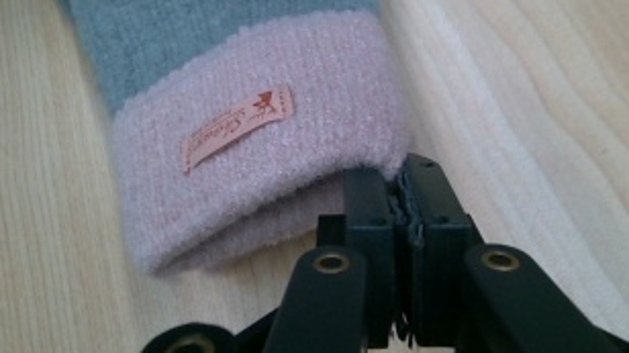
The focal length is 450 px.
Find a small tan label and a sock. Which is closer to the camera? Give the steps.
Small tan label: pixel (266, 109), depth ≈ 12.9 cm
Sock: pixel (219, 3), depth ≈ 15.2 cm
Depths: 12.9 < 15.2
Closer to the camera: small tan label
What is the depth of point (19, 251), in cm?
14.9
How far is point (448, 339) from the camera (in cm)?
7.7
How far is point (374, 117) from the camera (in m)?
0.106
